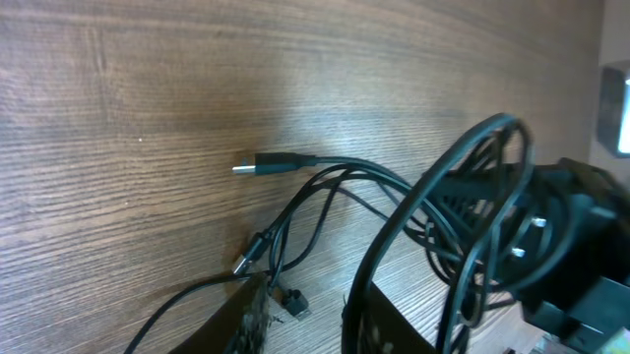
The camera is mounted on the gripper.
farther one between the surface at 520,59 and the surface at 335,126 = surface at 520,59
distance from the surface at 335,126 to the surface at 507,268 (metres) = 0.144
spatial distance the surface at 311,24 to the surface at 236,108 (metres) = 0.083
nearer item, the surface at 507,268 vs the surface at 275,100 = surface at 507,268
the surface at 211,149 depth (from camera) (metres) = 0.185
